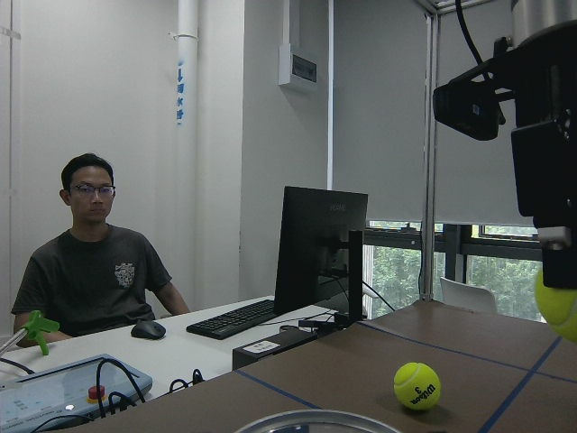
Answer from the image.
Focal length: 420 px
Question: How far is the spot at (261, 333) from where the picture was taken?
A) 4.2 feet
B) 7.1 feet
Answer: A

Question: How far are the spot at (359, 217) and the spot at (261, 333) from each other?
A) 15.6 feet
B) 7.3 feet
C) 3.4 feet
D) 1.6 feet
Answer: D

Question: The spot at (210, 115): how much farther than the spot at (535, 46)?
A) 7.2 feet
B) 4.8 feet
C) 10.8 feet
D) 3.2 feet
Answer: A

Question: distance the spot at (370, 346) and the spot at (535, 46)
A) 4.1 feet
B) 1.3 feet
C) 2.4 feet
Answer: C

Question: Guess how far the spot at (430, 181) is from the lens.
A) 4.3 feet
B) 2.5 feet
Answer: A

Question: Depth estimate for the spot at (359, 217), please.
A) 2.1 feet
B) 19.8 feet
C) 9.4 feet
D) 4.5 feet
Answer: D

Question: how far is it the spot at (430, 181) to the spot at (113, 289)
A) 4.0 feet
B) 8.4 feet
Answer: A

